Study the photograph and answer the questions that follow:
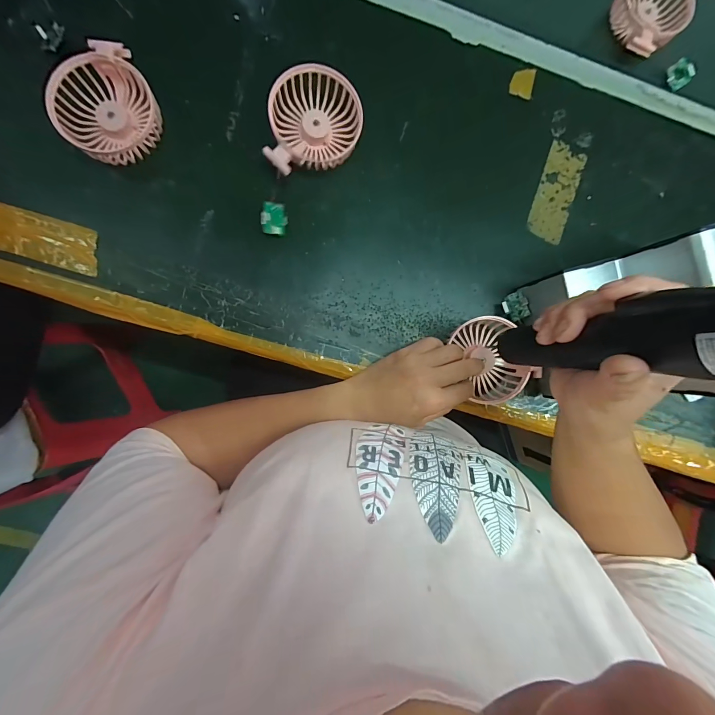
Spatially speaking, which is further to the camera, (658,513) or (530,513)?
(658,513)

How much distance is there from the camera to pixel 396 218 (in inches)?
14.37

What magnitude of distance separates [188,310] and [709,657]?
46.8cm

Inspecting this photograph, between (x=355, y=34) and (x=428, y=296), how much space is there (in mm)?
293

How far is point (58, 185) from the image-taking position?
1.115ft

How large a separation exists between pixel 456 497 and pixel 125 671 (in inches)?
8.00

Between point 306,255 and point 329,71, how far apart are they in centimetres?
17.6

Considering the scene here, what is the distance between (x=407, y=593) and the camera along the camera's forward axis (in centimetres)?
19.8

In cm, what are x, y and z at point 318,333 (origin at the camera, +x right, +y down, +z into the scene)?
(-4.2, -2.5, 35.9)

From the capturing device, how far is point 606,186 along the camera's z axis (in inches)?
15.08

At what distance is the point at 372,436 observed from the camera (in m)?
0.283

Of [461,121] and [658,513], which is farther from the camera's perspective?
[461,121]

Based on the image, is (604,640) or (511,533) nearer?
(604,640)

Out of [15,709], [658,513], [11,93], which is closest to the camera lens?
[15,709]

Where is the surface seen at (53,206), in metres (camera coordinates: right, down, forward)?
(-0.303, -0.151, 0.335)

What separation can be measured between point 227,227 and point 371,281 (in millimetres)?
159

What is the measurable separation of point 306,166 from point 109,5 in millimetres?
247

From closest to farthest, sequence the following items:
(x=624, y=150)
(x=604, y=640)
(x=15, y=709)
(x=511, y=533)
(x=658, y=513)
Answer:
(x=15, y=709), (x=604, y=640), (x=511, y=533), (x=658, y=513), (x=624, y=150)

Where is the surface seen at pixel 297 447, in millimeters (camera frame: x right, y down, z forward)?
(-48, 72, 269)

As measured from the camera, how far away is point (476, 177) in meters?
0.373

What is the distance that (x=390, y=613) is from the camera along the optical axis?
0.612 ft

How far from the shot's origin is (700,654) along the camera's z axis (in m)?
0.202

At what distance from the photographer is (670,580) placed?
25.6 cm
